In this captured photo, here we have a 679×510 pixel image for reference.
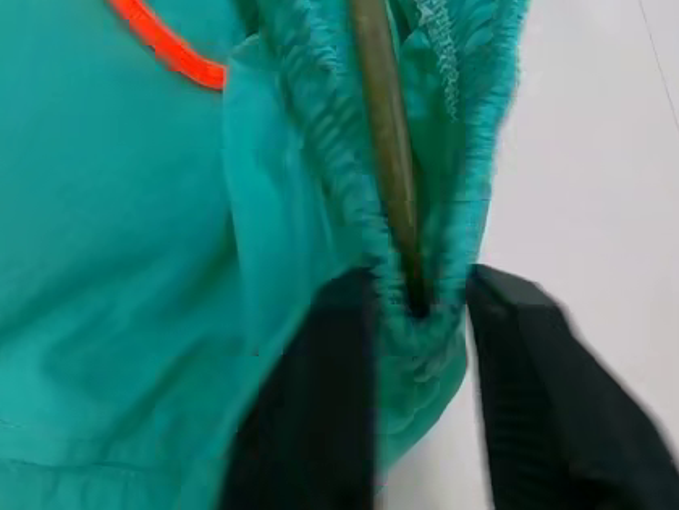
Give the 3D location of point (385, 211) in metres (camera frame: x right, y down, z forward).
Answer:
(0.008, -0.007, 0.101)

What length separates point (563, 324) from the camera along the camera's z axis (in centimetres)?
7.8

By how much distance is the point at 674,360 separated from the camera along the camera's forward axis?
0.238 metres

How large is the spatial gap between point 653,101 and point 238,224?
196 mm

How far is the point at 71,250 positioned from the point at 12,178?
2.0cm

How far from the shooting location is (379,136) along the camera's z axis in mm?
105

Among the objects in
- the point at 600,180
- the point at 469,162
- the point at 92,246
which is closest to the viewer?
the point at 469,162

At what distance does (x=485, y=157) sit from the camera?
0.330 ft

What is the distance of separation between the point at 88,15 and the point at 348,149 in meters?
0.082

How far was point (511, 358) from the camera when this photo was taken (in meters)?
0.077

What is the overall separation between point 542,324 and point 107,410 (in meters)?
0.111

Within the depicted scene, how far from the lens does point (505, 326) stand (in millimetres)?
78

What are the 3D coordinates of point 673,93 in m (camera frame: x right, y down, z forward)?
(0.137, -0.066, 0.252)

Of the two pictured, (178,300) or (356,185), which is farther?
(178,300)

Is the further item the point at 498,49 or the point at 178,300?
the point at 178,300

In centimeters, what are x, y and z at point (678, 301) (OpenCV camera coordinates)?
(13.1, 1.8, 24.1)

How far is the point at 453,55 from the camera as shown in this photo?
4.72 inches

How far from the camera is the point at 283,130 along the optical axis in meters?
0.128

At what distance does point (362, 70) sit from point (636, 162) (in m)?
0.171

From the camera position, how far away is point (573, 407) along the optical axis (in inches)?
2.62

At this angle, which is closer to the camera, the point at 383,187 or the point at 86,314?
the point at 383,187

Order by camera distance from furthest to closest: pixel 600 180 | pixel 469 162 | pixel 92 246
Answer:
1. pixel 600 180
2. pixel 92 246
3. pixel 469 162

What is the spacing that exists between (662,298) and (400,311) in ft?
0.604
